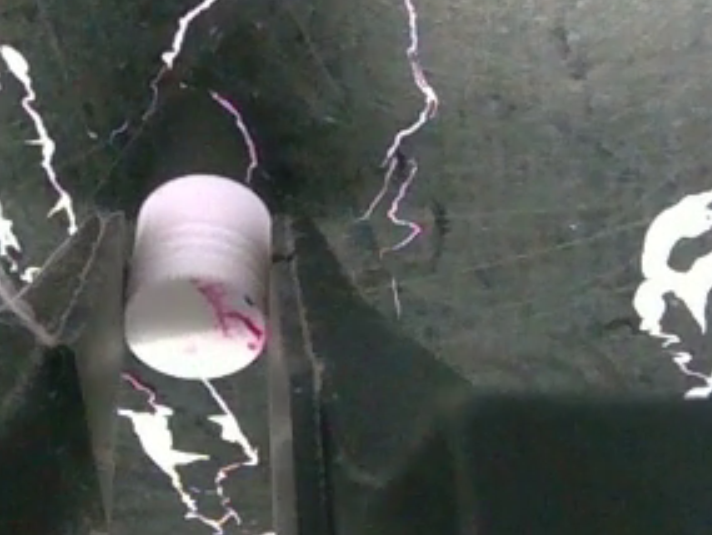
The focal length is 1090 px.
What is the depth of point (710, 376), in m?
0.176
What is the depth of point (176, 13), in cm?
14.1
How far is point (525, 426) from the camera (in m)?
0.034
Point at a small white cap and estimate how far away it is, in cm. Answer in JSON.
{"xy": [203, 226], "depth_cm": 14.5}
